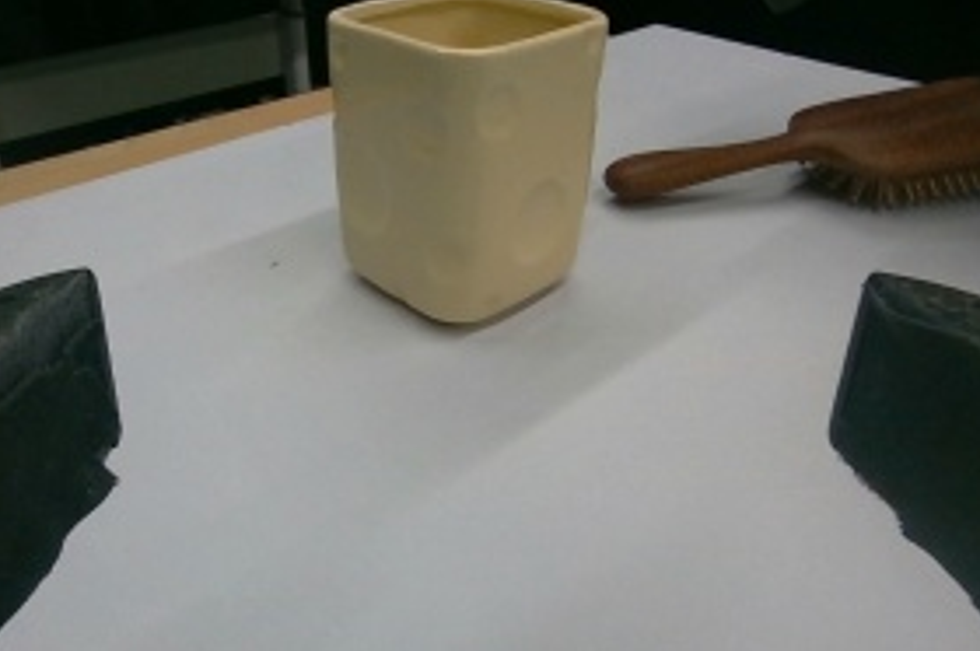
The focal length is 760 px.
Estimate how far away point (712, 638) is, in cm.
19.3
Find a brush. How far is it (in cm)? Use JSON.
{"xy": [939, 141], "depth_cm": 37.5}
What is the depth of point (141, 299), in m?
0.323
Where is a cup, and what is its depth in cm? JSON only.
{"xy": [467, 64], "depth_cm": 23.6}
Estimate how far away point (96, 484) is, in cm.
8.5
